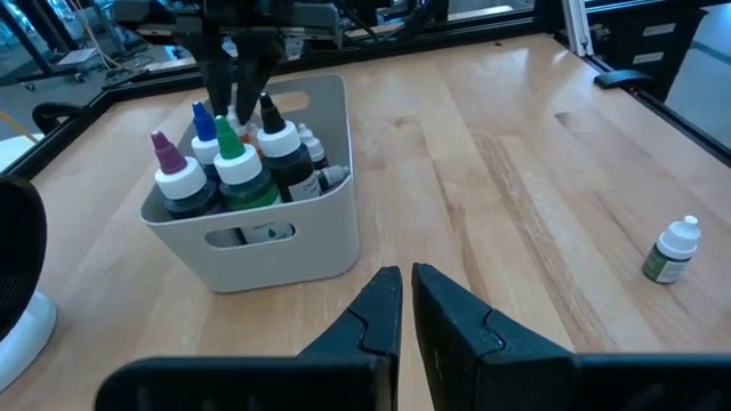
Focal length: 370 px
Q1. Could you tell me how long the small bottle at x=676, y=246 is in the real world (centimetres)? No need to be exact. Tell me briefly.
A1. The estimate for the length of the small bottle at x=676, y=246 is 5 centimetres.

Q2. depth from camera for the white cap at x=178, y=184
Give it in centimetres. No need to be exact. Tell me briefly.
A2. The white cap at x=178, y=184 is at a depth of 23 centimetres.

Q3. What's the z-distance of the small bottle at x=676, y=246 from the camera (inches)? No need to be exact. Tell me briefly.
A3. The range from the camera to the small bottle at x=676, y=246 is 8 inches.

